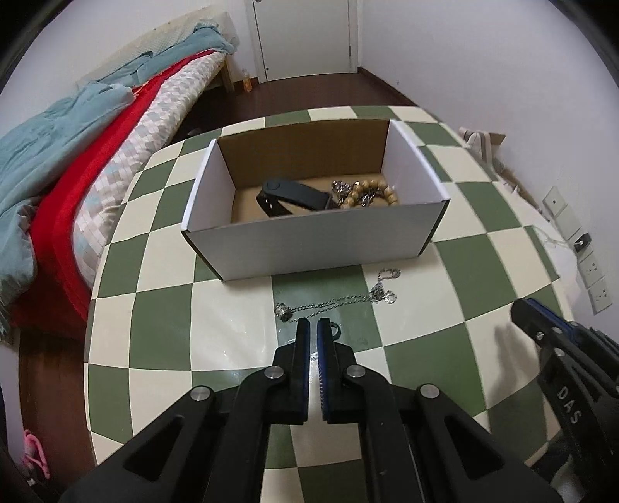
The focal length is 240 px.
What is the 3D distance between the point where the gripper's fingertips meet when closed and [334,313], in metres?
0.05

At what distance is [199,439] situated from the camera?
43mm

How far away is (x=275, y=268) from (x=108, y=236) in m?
0.29

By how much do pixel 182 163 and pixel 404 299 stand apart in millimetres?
355

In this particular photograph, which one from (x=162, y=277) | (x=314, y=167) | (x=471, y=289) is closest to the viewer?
(x=471, y=289)

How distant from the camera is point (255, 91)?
1.58 m

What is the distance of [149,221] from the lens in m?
0.25

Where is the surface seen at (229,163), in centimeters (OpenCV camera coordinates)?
(-8.6, -10.4, 22.4)

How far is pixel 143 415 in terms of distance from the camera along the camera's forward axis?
13.6 cm

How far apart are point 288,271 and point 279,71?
2.28m

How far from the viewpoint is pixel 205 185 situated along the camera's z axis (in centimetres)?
17.2

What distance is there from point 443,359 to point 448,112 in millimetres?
1290

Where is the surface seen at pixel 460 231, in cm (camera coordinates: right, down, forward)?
(15.4, -3.2, 20.9)

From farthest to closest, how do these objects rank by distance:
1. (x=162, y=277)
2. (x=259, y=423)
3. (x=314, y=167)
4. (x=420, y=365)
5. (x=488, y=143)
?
(x=488, y=143), (x=314, y=167), (x=162, y=277), (x=420, y=365), (x=259, y=423)

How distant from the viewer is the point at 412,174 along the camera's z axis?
180mm

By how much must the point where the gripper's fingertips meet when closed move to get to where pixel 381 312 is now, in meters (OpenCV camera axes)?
(0.055, 0.004, 0.046)

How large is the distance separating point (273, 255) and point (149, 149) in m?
0.49

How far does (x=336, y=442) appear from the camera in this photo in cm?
12.9

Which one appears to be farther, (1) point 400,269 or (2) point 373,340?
(1) point 400,269

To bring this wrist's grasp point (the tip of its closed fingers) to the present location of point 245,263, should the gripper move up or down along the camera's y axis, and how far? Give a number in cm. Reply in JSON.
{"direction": "up", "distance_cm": 3.4}

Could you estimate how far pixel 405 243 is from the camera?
177 millimetres

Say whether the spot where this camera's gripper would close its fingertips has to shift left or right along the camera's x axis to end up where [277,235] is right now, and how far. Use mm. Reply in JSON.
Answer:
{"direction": "left", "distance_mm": 22}

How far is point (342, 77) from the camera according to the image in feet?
5.46

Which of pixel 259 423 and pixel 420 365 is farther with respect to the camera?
pixel 420 365

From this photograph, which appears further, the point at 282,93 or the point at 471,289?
the point at 282,93

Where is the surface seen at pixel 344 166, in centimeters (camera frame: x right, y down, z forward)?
(3.7, -10.5, 24.5)

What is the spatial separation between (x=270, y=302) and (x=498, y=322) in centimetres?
20.4
